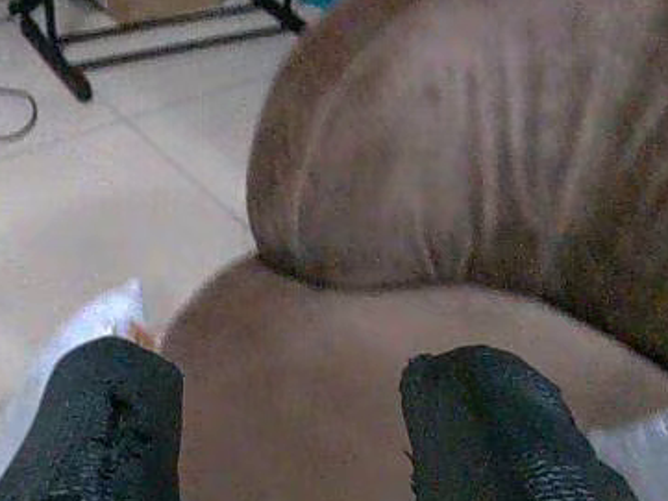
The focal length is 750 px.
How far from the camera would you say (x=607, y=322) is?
0.78m

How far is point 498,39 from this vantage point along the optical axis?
688 mm

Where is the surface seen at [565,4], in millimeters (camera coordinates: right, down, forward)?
(197, -212, 696)

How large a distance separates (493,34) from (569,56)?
7.2cm

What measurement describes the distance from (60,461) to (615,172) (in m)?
0.72

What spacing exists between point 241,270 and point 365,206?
0.505 ft

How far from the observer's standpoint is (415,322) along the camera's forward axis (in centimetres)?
73.1

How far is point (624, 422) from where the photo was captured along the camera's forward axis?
2.232ft

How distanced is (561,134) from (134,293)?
435 mm

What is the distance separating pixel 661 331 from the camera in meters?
0.75

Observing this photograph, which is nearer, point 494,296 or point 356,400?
point 356,400

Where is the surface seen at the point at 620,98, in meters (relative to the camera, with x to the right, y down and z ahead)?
(0.250, -0.133, 0.710)

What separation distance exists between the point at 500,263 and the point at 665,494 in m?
0.30

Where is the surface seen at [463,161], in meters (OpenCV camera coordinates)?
(0.116, -0.080, 0.715)

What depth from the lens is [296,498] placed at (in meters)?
0.56

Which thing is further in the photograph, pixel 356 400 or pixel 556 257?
pixel 556 257

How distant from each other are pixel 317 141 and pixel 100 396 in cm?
60.5

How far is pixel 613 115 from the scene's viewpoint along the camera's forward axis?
2.343 feet

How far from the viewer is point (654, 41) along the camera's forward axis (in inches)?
27.52

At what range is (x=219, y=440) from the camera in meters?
0.59
